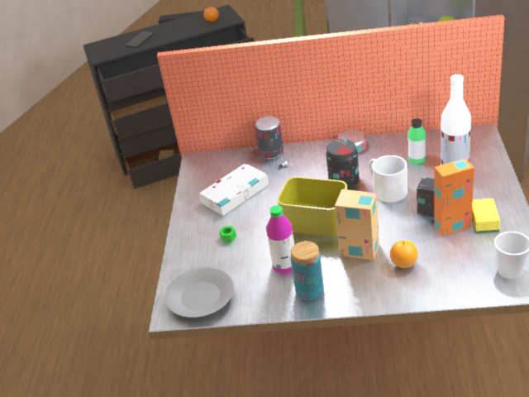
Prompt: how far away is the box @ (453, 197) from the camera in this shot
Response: 1.84 metres

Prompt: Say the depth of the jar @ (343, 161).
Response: 2.05 metres

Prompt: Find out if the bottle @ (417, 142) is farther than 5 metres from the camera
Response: No

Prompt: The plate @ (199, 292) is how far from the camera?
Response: 1.85 metres

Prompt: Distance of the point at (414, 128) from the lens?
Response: 2.11 metres

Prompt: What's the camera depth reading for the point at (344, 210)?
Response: 1.80 metres

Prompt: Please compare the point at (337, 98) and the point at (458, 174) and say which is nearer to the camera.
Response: The point at (458, 174)

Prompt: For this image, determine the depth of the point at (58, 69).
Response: 4.47 metres

